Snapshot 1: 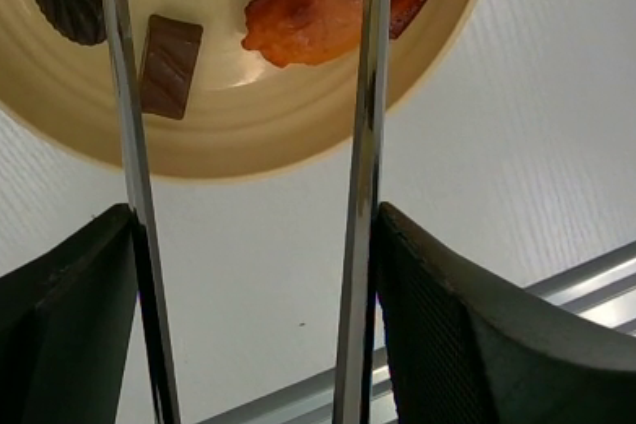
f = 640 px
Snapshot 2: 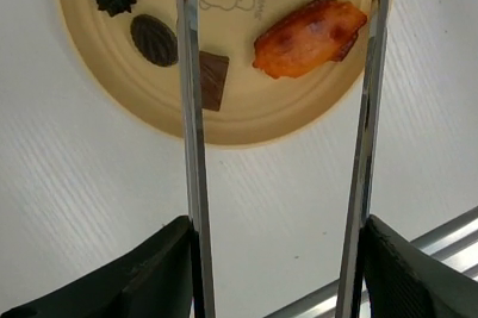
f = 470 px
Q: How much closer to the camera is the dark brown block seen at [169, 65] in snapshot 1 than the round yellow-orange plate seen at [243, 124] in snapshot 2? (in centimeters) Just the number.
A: 7.8
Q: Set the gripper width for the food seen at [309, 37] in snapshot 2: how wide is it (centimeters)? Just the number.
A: 3.9
